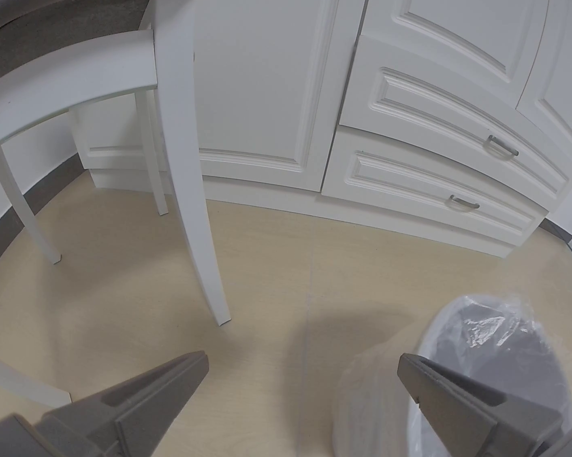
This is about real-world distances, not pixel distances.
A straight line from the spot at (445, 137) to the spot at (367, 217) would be 29.1 cm long.
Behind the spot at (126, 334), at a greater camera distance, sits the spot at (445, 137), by 7.1 cm.
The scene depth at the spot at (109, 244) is 44.7 cm.
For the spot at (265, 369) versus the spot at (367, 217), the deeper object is the spot at (367, 217).
